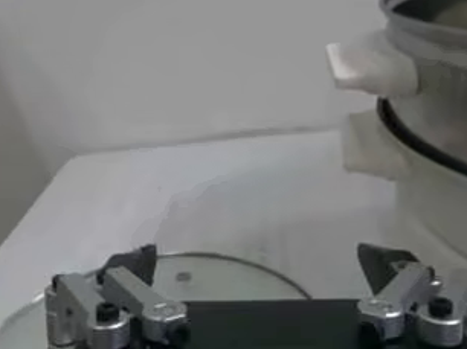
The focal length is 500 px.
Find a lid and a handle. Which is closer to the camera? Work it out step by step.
Lid: at (199, 276), depth: about 42.8 cm
Handle: at (371, 67), depth: about 28.2 cm
Compare the depths: 28.2 < 42.8
Answer: handle
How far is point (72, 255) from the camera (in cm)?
49.5
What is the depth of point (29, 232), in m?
0.545
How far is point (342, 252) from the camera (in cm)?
44.5
